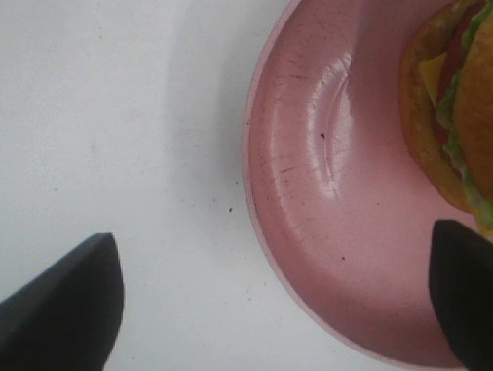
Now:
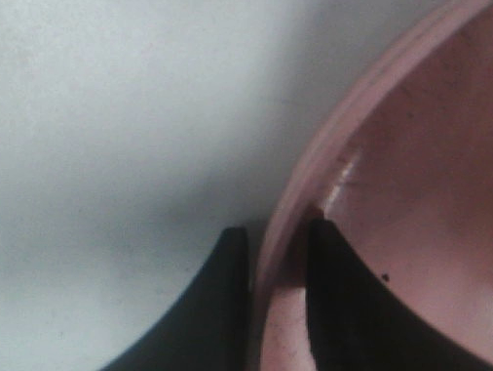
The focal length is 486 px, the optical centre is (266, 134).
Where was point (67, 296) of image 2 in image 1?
[148, 148]
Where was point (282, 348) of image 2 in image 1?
[261, 176]
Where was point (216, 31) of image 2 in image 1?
[220, 7]
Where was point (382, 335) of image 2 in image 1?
on the gripper
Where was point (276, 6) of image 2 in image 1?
out of view
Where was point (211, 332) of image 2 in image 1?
on the gripper
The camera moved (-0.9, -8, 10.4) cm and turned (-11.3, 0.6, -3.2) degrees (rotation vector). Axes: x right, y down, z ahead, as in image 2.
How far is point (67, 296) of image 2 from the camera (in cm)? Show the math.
Match in image 1: (148, 148)
Lens distortion: small
Corrected for the turn = (148, 148) rotated by (11.3, -0.6, 3.2) degrees = (143, 44)
Shift in y = 44 - 296 = -252 px
Pixels from centre = 44 - 134 = -90 px
Depth = (focal length * move down - pixels from centre * move ahead) / shift = (486 * (-8) - (-90) * 10.4) / (-252) = (-3888 - (-936)) / (-252) = -2952 / (-252) = 11.7 cm
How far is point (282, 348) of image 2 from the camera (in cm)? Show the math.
Match in image 1: (261, 176)
Lens distortion: small
Corrected for the turn = (261, 176) rotated by (11.3, -0.6, 3.2) degrees = (256, 79)
Shift in y = 79 - 348 = -269 px
Pixels from centre = 79 - 134 = -55 px
Depth = (focal length * move down - pixels from centre * move ahead) / shift = (486 * (-8) - (-55) * 10.4) / (-269) = (-3888 - (-572)) / (-269) = -3316 / (-269) = 12.3 cm
